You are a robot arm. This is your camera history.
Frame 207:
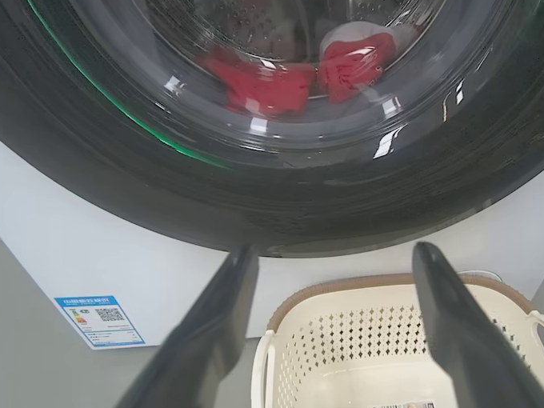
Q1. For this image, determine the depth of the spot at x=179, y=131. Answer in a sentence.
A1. The spot at x=179, y=131 appears at a camera distance of 0.331 m.

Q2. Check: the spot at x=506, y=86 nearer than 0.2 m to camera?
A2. no

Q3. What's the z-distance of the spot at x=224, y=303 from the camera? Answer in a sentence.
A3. The estimated depth of the spot at x=224, y=303 from the camera is 0.086 m.

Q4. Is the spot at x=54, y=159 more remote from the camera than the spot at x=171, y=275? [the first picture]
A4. no

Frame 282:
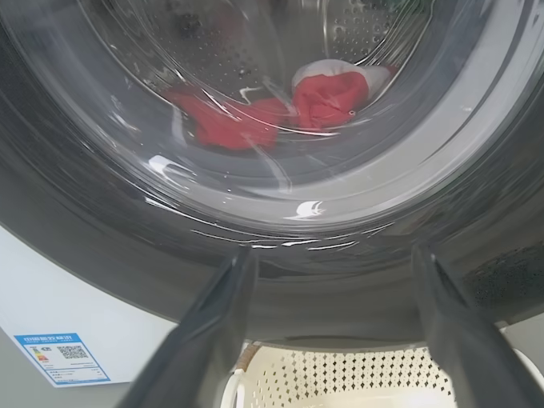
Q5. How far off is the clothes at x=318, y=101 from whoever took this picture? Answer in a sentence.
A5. The clothes at x=318, y=101 have a depth from the camera of 0.372 m.

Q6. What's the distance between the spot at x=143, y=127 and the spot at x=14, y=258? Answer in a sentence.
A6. Measured point to point, the spot at x=143, y=127 and the spot at x=14, y=258 are 0.181 m apart.

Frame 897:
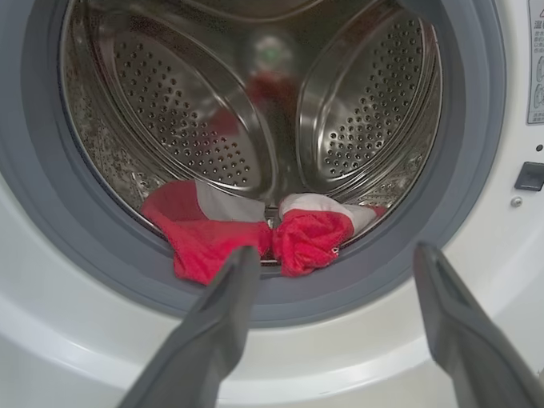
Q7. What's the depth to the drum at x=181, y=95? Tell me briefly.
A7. The drum at x=181, y=95 sits 0.648 m from the camera.

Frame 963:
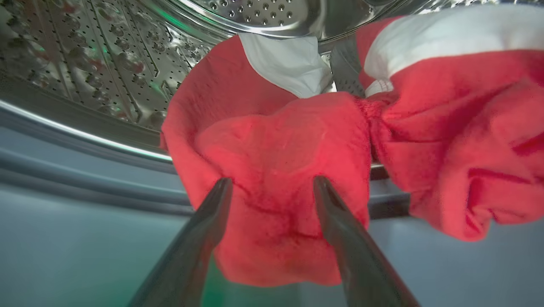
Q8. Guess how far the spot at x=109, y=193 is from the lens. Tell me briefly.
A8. The spot at x=109, y=193 sits 0.117 m from the camera.

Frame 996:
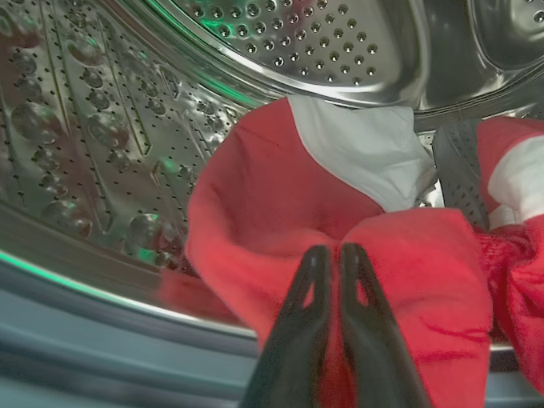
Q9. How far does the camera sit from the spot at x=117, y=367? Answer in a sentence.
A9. From the viewpoint of this photo, the spot at x=117, y=367 is 0.143 m away.

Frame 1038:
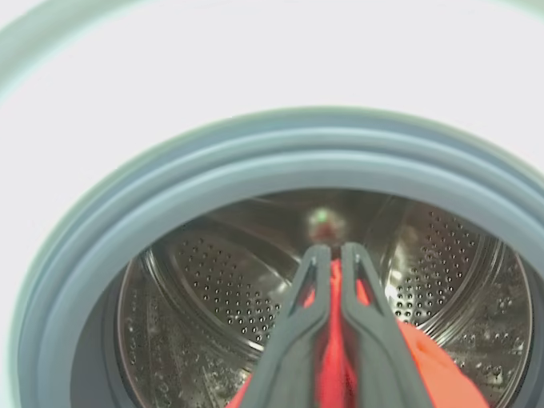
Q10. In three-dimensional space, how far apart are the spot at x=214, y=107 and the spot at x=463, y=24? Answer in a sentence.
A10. The direct distance between the spot at x=214, y=107 and the spot at x=463, y=24 works out to 0.106 m.

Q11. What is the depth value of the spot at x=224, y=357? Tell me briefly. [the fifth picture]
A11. The spot at x=224, y=357 sits 0.145 m from the camera.

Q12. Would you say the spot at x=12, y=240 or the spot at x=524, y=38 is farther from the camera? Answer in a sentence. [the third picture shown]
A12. Comparing the spot at x=524, y=38 and the spot at x=12, y=240, the more distant object is the spot at x=12, y=240.

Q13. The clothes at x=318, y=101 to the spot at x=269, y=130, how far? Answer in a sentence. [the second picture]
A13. In the real scene, the clothes at x=318, y=101 and the spot at x=269, y=130 are separated by 0.055 m, point to point.

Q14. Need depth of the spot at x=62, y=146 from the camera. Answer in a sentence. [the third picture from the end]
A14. From where the picture was taken, the spot at x=62, y=146 is about 0.110 m away.

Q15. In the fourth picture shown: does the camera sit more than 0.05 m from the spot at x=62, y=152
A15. yes

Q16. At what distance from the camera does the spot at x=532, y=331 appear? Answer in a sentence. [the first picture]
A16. The distance from the camera to the spot at x=532, y=331 is 0.379 m.

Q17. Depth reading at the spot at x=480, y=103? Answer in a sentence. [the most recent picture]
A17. The spot at x=480, y=103 has a depth from the camera of 0.153 m.

